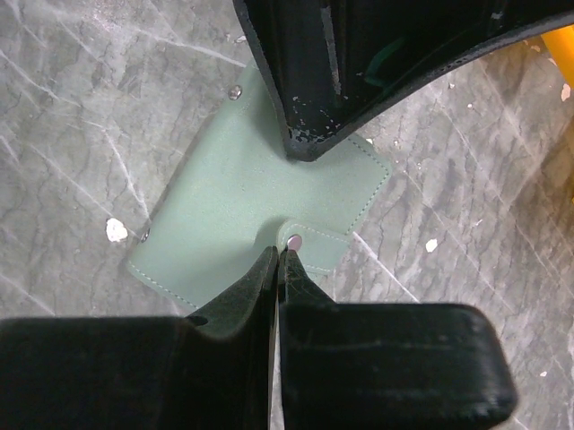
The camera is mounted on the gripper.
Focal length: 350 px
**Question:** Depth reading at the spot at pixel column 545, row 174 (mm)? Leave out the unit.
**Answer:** 200

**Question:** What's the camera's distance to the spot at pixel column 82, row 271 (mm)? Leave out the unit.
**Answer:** 158

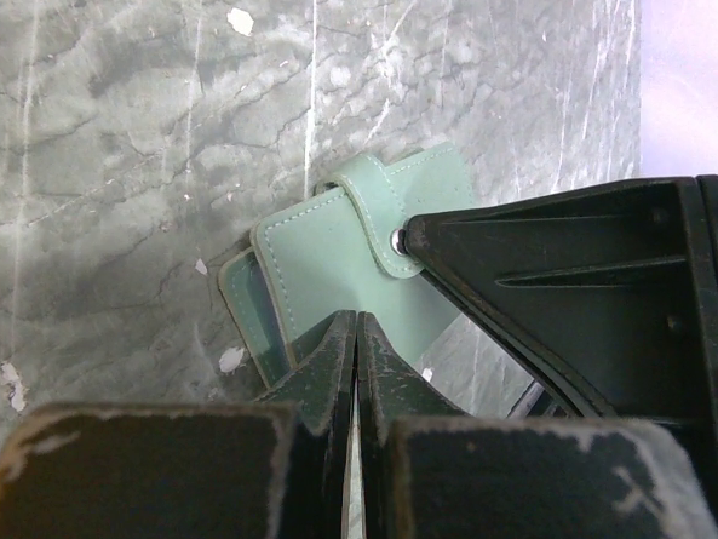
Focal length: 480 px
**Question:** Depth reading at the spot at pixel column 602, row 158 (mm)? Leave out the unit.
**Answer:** 395

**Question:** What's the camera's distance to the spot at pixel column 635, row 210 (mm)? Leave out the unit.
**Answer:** 131

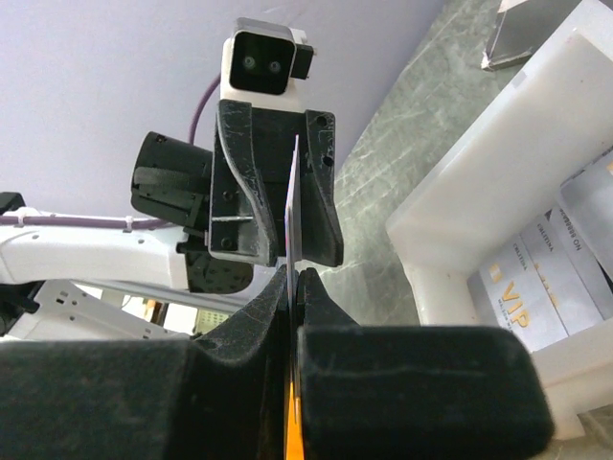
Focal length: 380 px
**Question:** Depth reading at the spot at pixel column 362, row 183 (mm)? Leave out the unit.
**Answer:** 485

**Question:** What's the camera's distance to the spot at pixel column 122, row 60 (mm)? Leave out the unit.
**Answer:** 493

